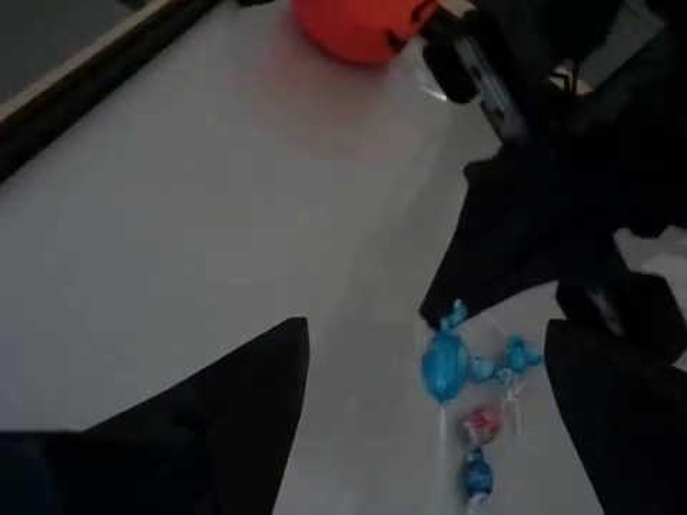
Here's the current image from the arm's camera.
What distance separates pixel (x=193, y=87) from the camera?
429mm
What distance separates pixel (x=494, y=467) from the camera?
348mm
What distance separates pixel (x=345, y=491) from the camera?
302mm
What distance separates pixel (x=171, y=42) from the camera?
445mm
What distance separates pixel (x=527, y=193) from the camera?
185mm
